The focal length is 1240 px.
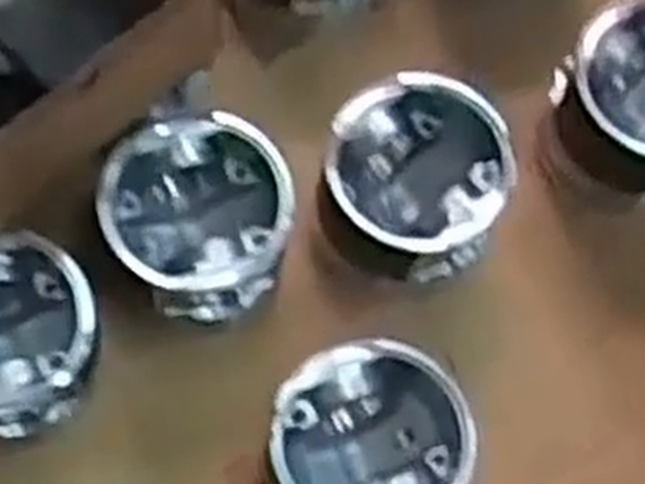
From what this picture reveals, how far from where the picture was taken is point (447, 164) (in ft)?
2.625

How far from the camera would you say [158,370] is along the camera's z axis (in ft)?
2.624

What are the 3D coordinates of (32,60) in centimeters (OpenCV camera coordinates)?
(-16.1, -10.1, 68.1)

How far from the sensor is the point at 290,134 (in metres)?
0.819

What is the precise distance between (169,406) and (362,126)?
21.8 cm

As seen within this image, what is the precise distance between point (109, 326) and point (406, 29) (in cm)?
30.7

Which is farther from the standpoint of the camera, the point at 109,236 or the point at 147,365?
the point at 147,365

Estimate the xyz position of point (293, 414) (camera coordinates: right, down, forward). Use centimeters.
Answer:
(-1.7, 9.8, 70.5)

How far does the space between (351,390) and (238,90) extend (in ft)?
0.753

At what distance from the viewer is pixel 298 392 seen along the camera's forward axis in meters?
0.707

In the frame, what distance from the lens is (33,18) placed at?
0.692 metres

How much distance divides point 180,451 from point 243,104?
231mm

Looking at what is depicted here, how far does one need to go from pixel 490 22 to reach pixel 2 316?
41.4cm

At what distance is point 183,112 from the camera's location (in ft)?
2.630

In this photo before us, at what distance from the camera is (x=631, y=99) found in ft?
2.801

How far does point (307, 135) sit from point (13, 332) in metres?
0.239

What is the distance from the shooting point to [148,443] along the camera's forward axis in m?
0.791

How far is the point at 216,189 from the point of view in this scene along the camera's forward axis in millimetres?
773

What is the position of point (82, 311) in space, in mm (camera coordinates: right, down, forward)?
(-138, 40, 702)
